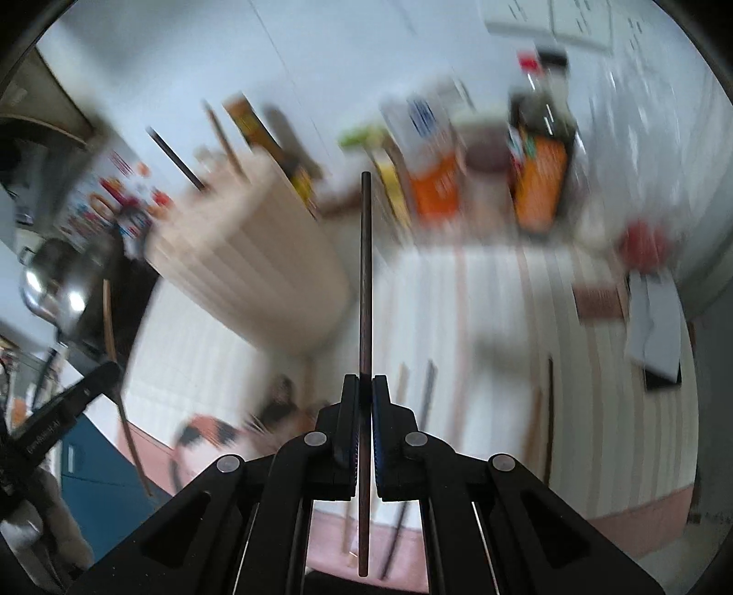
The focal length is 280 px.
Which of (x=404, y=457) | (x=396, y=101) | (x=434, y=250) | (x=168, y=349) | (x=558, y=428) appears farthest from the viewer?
(x=168, y=349)

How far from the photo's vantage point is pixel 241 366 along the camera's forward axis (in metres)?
0.366

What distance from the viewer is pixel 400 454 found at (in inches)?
2.89

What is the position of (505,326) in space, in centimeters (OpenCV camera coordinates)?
(15.4, 1.6, 28.4)

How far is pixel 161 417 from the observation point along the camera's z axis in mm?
370

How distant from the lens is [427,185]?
0.297 metres

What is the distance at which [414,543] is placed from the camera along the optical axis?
20.5 cm

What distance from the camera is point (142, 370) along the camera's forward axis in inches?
17.20

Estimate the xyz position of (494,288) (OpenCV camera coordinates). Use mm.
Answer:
(152, -28, 309)

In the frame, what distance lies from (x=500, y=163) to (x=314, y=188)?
27.5 centimetres

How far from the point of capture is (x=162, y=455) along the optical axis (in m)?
0.333

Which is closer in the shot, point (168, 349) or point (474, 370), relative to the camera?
point (474, 370)

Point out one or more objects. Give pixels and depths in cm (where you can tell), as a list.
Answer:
- dark brown chopstick (365, 274)
- striped cloth (573, 365): 23.9 cm
- dark notebook (663, 380)

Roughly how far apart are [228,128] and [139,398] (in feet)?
1.692

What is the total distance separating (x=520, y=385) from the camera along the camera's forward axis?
0.252 m

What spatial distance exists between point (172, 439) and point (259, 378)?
0.210 meters

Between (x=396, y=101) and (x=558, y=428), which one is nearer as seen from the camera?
(x=558, y=428)
